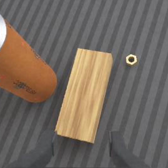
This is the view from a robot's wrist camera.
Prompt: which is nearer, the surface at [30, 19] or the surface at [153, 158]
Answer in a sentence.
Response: The surface at [153, 158] is in front.

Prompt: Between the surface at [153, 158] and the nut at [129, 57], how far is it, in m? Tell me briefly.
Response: approx 0.128 meters

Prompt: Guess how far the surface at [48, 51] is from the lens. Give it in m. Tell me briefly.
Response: Estimated at 0.322 meters.

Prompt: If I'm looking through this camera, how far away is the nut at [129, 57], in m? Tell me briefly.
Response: Approximately 0.289 meters.

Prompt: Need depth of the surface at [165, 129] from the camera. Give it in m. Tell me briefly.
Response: 0.257 meters.

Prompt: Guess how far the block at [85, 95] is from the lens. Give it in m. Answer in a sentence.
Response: I'd say 0.263 meters.

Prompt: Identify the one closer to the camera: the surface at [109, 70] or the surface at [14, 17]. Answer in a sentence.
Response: The surface at [109, 70] is nearer.

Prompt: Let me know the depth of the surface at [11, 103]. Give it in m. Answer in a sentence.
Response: It's roughly 0.309 meters from the lens.

